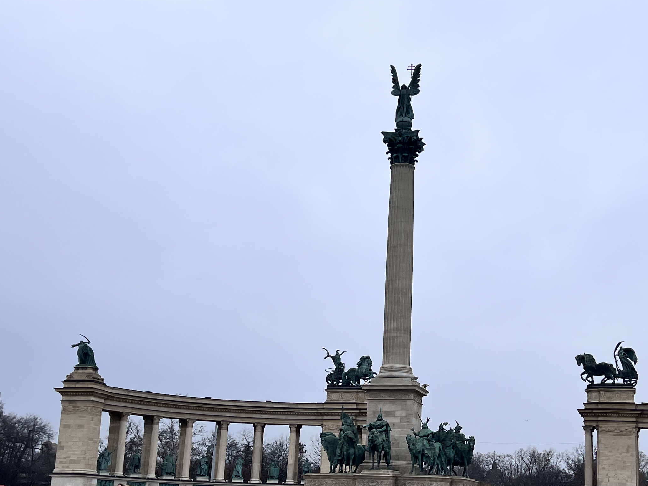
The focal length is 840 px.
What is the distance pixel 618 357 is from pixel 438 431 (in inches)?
1270

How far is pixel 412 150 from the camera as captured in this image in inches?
2315

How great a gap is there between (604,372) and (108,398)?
4678 cm

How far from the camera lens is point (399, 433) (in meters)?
51.5

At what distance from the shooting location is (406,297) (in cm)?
5501

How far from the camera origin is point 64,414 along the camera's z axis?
252ft

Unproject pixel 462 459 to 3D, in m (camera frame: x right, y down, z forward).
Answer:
(9.26, 14.57, 54.46)

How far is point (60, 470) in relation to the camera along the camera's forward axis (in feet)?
246

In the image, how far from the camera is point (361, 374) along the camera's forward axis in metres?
77.6

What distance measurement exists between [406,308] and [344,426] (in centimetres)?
884

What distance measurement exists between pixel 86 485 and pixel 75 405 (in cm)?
769

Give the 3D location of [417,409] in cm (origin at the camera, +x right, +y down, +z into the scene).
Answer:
(608, 1082, 5308)

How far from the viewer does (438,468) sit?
165 feet

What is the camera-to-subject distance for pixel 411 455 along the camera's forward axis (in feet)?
166

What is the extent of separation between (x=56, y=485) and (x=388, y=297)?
38.2 m

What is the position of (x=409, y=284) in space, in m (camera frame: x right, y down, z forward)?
(5.78, 2.84, 55.57)

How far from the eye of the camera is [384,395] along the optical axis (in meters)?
52.8
